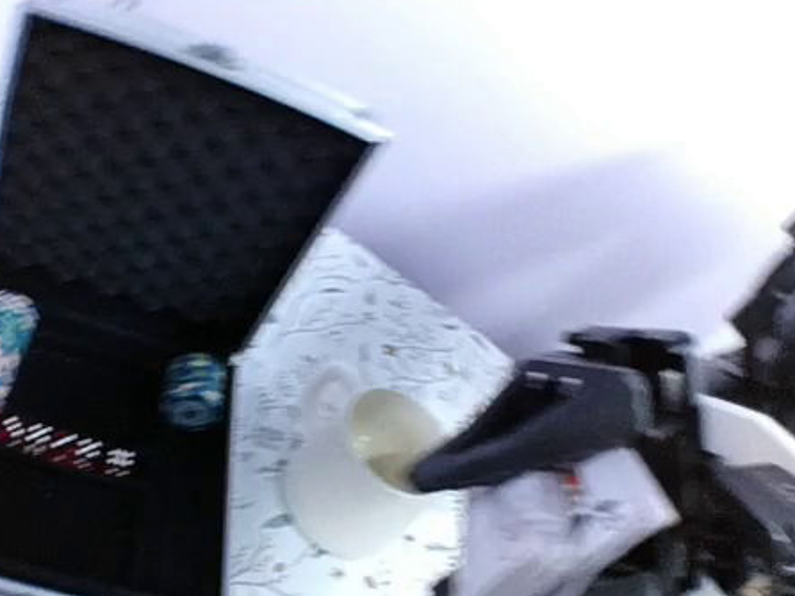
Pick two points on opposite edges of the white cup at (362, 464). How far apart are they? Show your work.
Real size ≈ 11.8 cm
Edges: (341, 555), (380, 390)
Size in the image = √((380 − 341)² + (555 − 390)²) = 170 px
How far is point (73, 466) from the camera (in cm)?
34.7
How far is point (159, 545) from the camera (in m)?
0.34
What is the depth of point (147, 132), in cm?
31.5
